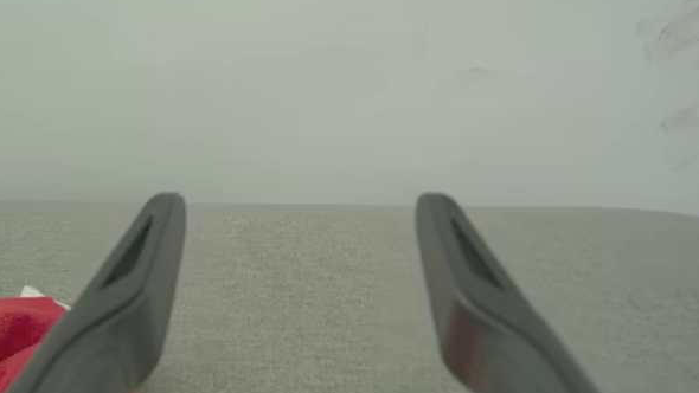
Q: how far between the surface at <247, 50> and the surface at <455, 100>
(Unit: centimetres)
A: The surface at <455, 100> lies at a distance from the surface at <247, 50> of about 21.4 centimeters.
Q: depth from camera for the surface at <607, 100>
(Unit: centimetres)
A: The camera sees the surface at <607, 100> at a depth of 59.0 centimeters.
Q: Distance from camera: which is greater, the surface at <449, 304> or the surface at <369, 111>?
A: Of the two, the surface at <449, 304> and the surface at <369, 111>, the farther is the surface at <369, 111>.
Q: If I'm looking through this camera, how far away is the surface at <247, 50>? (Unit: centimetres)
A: The distance from the camera to the surface at <247, 50> comes out to 55.7 centimeters.
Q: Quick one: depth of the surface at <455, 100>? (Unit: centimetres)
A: From the viewpoint of this photo, the surface at <455, 100> is 58.6 centimeters away.
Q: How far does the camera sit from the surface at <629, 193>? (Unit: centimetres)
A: In camera coordinates, the surface at <629, 193> has a depth of 63.6 centimeters.
